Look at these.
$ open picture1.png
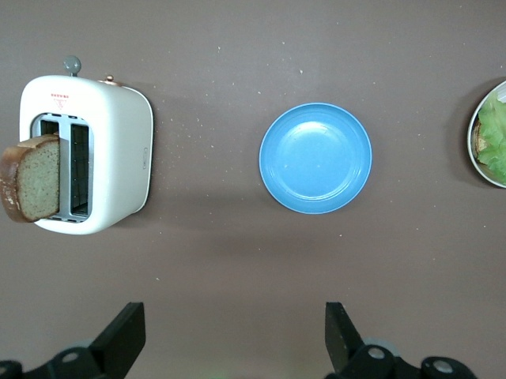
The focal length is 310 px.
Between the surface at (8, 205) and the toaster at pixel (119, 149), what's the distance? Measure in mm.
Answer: 146 mm.
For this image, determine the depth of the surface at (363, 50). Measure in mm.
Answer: 526 mm.
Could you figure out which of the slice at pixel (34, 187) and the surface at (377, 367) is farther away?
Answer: The slice at pixel (34, 187).
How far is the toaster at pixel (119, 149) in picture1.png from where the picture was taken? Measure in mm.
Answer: 436 mm.
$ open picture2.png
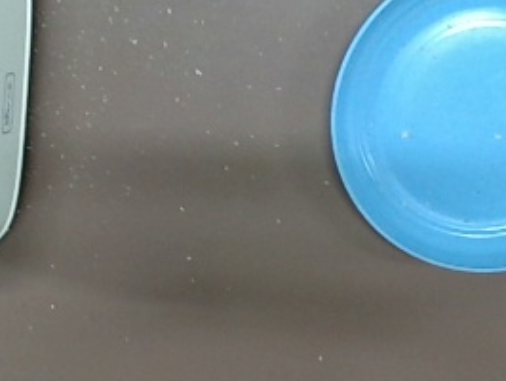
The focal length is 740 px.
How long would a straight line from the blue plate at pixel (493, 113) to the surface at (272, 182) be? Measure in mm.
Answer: 150 mm.
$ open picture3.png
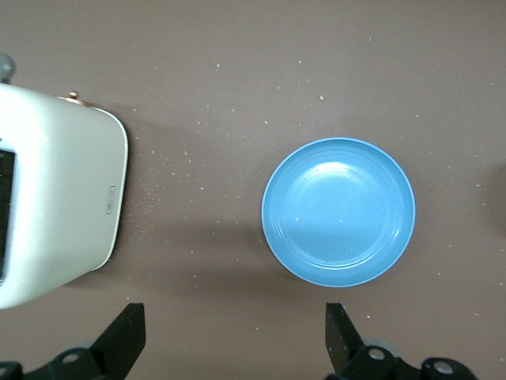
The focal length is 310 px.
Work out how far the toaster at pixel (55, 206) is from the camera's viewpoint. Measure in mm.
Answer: 304 mm.
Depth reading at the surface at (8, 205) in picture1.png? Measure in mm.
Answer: 358 mm.
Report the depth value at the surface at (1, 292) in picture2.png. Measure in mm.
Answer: 538 mm.
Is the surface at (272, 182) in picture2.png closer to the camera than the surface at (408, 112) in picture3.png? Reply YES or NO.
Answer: NO.
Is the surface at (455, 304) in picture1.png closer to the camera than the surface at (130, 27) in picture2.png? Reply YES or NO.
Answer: NO.
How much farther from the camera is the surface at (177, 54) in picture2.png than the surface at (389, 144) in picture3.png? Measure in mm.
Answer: 73 mm.
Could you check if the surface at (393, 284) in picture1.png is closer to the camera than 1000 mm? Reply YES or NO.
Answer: YES.
